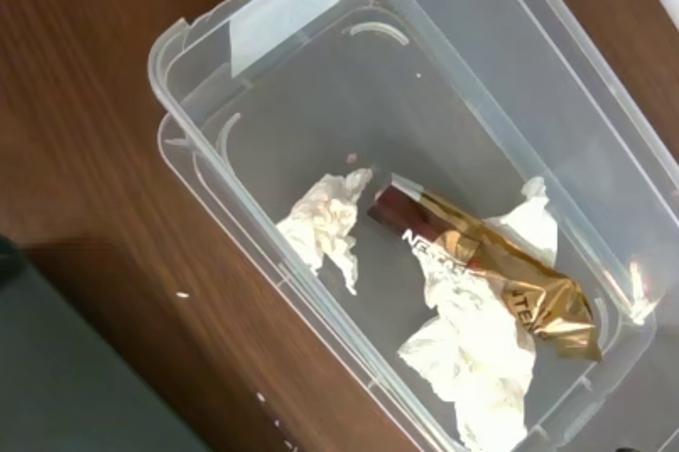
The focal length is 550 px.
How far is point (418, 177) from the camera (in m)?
0.36
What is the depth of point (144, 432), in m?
0.32
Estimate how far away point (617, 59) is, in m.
0.41
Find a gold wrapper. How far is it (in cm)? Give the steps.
Pixel: (546, 301)
Endpoints: (387, 186), (595, 339)
Size in the image = √((595 - 387)² + (339 - 186)²) = 258 px
True size ≈ 15.6 cm
Depth = focal length · true size / size in the image = 550 · 15.6 / 258 = 33.3 cm
